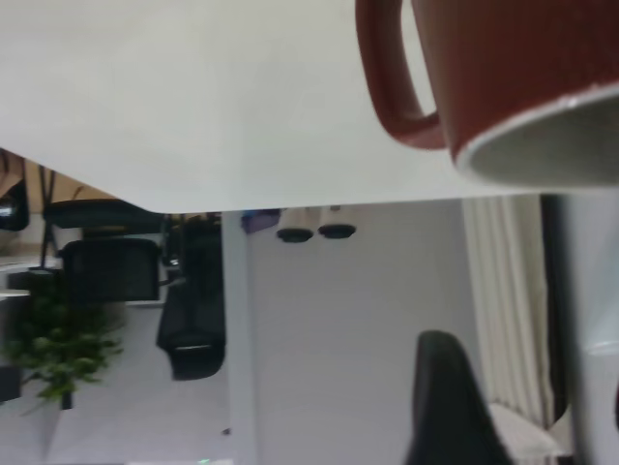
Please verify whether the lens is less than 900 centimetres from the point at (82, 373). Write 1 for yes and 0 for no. 1
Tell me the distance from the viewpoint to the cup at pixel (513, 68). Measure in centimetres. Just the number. 8.4
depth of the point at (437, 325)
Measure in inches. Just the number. 60.5
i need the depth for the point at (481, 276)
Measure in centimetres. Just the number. 138.8
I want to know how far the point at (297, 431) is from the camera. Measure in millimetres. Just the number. 1560
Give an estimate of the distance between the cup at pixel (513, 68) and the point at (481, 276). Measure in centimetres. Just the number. 135.6
